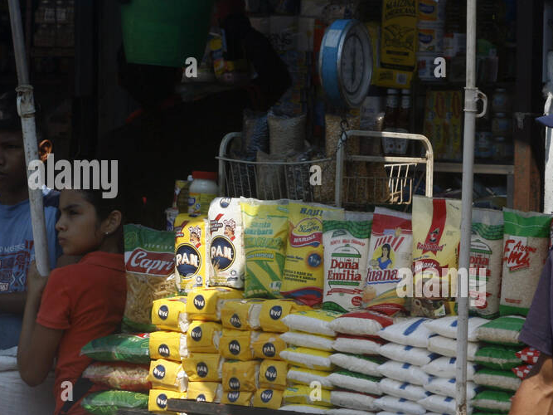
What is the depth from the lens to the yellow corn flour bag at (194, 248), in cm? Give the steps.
Edges: (185, 214), (186, 293)
Real size across the view: about 39.8 cm
Size in pixels = sqrt((186 - 185)^2 + (293 - 214)^2) = 79 px
Focal length: about 1220 px
Distance = focal length * real size / size in pixels = 1220 * 39.8 / 79 = 614.6 cm
